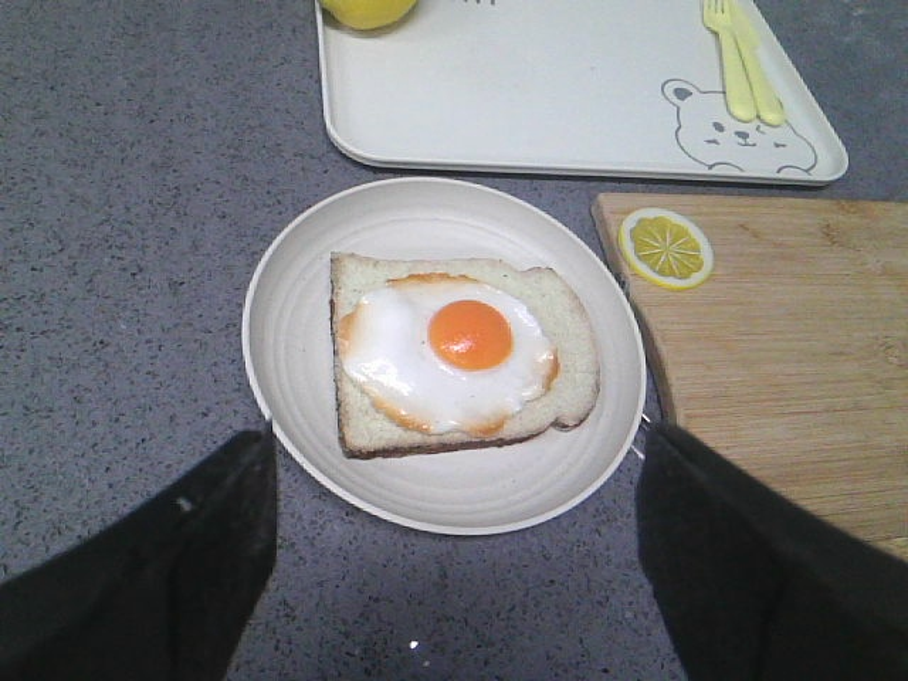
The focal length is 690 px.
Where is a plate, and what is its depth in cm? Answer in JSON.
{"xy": [493, 490], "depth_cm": 31.8}
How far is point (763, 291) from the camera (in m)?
0.414
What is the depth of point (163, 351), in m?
0.327
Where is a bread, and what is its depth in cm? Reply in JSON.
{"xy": [371, 436], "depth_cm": 30.8}
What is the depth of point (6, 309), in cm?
32.2
